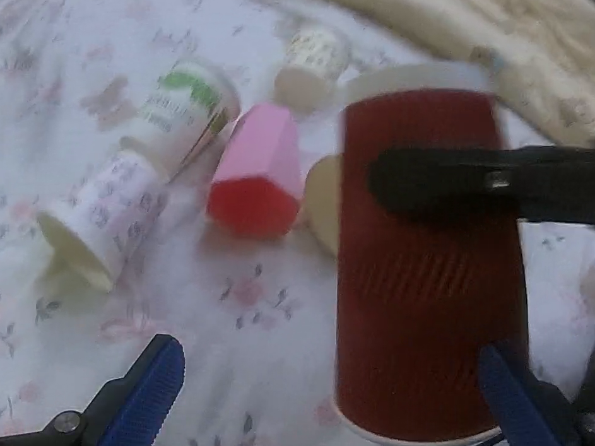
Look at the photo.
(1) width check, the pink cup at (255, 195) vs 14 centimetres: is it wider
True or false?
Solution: false
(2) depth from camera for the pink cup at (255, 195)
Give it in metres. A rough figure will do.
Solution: 0.25 metres
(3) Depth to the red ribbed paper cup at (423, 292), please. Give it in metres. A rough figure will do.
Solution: 0.11 metres
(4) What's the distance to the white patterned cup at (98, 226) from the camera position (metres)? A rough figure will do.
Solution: 0.19 metres
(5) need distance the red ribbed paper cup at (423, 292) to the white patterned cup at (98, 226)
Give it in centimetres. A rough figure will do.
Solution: 18 centimetres
